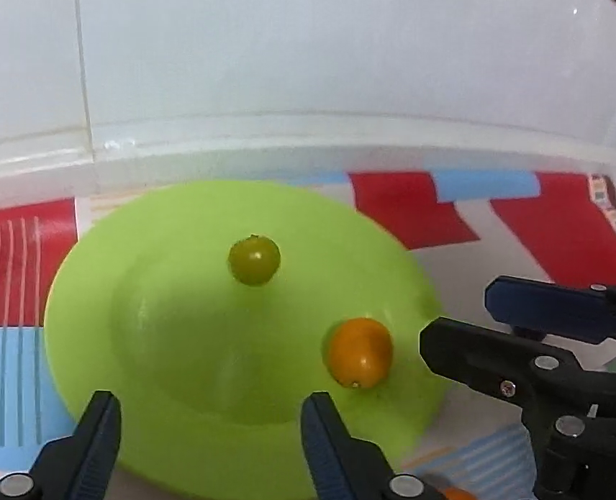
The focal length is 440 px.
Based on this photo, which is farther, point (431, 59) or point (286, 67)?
point (431, 59)

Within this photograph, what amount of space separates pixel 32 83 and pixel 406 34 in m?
0.269

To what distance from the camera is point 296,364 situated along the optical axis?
0.225 meters

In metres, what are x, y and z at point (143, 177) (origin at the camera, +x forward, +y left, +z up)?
(0.290, 0.113, 0.052)

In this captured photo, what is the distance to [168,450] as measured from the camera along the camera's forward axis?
6.51 inches

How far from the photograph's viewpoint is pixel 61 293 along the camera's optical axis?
0.679ft

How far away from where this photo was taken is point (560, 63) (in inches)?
15.20

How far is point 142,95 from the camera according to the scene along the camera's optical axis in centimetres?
26.7

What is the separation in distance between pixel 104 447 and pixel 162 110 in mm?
245

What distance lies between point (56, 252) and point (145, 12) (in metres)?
0.162

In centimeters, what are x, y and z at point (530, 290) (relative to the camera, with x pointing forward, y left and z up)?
(16.0, -8.9, -1.4)

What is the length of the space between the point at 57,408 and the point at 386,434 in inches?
6.24

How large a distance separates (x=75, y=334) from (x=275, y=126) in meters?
0.207

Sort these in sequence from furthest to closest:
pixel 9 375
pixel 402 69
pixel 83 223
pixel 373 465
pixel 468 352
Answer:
pixel 402 69 → pixel 83 223 → pixel 9 375 → pixel 468 352 → pixel 373 465

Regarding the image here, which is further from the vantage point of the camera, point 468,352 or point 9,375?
point 9,375

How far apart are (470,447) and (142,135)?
28.5 cm

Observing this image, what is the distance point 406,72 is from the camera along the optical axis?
33.4cm

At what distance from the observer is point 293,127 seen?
1.080 ft

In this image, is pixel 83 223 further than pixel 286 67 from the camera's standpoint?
No

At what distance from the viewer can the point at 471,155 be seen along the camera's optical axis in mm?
402

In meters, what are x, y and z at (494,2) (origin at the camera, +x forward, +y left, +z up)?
(0.313, -0.171, 0.210)

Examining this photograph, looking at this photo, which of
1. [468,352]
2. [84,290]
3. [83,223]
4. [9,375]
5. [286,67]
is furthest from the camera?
[286,67]

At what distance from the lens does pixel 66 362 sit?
0.180 m
